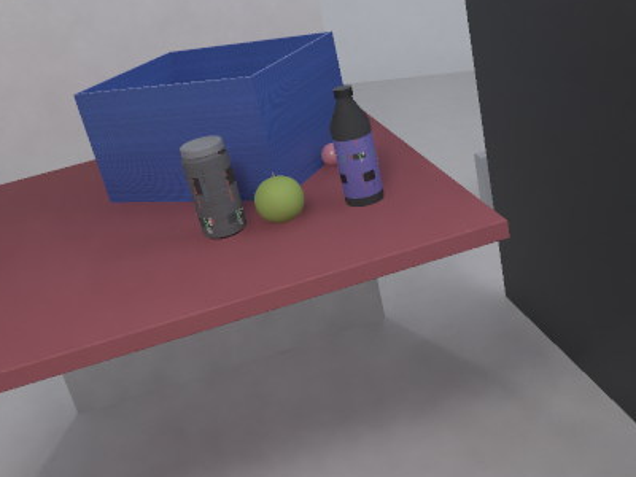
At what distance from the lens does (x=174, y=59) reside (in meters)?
1.689

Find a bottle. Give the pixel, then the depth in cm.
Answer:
(355,150), 120.9 cm

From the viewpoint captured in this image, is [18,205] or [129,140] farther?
[18,205]

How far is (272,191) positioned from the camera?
3.989 ft

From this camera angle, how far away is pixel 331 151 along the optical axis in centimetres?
142.9

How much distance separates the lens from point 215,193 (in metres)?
1.215

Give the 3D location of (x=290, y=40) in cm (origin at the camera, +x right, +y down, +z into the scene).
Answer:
(-5.6, -39.1, 153.9)

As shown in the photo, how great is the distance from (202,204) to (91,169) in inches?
26.65

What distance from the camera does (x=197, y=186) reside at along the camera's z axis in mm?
1213

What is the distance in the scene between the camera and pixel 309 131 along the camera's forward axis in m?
1.424

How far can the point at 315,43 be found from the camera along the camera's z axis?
1439 mm

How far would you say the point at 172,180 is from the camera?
1445 millimetres

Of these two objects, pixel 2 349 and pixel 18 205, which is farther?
pixel 18 205

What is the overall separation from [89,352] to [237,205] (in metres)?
0.341

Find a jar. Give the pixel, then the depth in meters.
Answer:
(213, 186), 1.210 meters

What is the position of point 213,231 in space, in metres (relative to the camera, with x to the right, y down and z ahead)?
(-0.166, -0.012, 1.242)

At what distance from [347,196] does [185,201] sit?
35.4cm

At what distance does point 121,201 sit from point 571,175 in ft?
3.057
